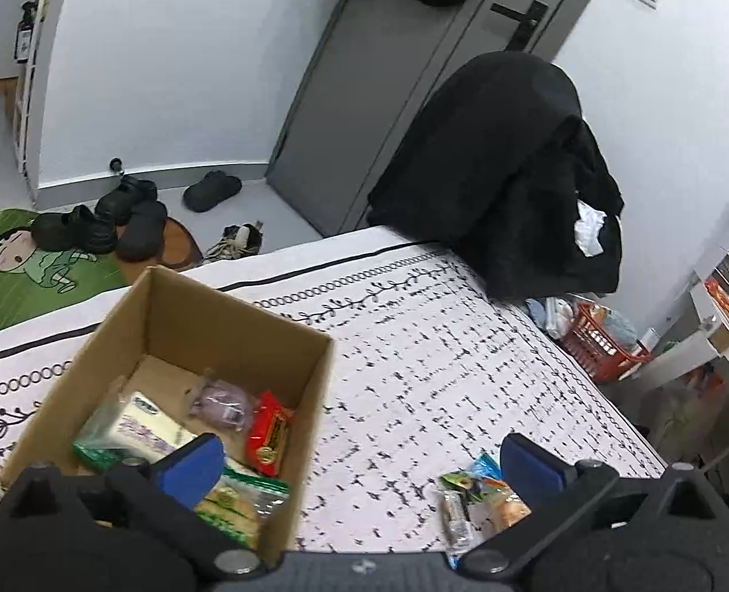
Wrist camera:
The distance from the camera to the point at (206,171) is 53.5 in.
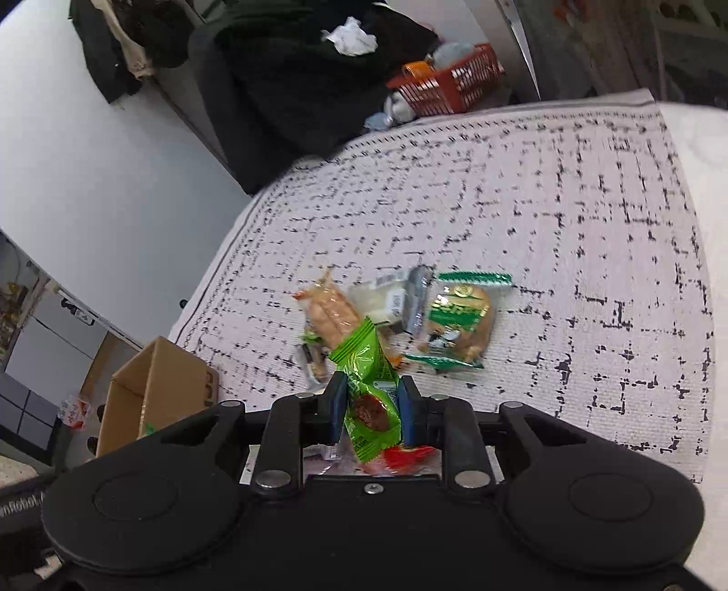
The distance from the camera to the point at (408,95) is 18.9 in.
